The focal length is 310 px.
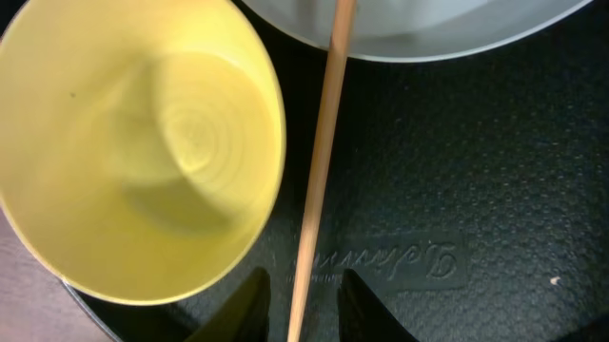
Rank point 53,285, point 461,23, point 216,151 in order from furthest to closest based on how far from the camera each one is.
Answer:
point 53,285 → point 216,151 → point 461,23

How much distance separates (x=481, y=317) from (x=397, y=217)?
0.057 meters

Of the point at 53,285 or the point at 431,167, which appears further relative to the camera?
the point at 53,285

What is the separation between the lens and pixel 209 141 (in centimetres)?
15.0

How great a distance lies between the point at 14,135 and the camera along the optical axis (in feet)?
0.434

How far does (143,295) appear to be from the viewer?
0.398ft

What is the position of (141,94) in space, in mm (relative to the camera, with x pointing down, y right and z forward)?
(-37, -79, 152)

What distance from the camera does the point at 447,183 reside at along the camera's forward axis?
0.439 feet

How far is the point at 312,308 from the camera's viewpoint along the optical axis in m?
0.153

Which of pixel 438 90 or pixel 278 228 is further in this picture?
pixel 278 228

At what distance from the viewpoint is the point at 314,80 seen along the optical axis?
0.466ft

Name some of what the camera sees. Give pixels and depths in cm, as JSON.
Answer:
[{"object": "chopstick", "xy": [322, 142], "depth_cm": 13.7}, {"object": "yellow bowl", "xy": [143, 142], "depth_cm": 15.5}]

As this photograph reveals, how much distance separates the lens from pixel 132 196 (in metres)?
0.154

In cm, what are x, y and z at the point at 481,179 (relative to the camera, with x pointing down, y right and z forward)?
(0.4, 7.7, 13.1)

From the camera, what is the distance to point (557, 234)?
0.126m

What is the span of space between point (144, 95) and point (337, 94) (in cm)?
9.6

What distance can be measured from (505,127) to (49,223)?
7.82 inches

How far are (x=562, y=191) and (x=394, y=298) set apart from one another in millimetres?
84
